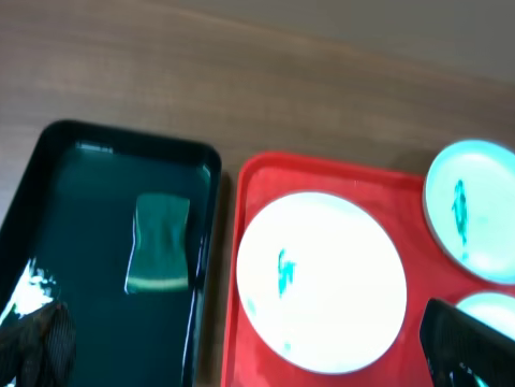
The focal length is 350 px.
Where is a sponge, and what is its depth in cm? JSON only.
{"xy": [160, 242], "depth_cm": 33.4}
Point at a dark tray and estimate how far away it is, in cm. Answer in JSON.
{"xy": [76, 237], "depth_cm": 34.6}
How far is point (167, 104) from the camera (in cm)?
44.3
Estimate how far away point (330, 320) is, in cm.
35.8
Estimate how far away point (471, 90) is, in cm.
57.6
